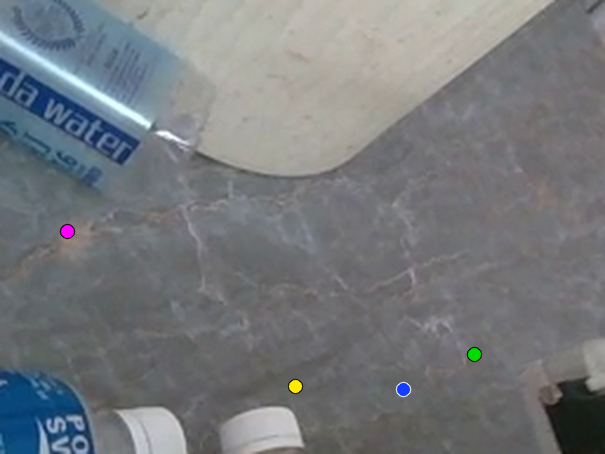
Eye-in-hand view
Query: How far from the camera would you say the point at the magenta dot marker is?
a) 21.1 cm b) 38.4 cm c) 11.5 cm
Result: b)
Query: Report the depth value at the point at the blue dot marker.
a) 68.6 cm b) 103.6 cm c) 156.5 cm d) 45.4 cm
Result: d)
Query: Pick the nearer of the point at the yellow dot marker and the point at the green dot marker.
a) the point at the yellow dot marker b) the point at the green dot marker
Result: a)
